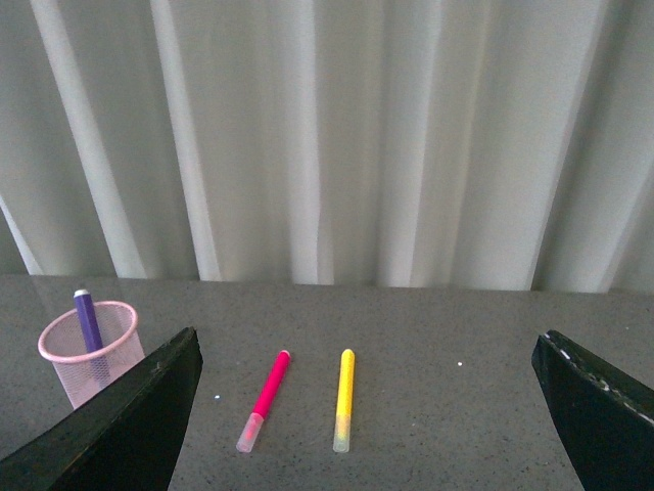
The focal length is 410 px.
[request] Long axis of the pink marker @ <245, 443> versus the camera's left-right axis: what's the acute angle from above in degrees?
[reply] 76
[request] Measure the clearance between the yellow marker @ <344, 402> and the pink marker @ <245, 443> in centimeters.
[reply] 6.2
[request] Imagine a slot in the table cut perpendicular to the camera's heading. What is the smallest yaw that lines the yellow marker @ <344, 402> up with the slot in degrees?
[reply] 84
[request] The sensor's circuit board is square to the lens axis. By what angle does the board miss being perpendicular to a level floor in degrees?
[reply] 28
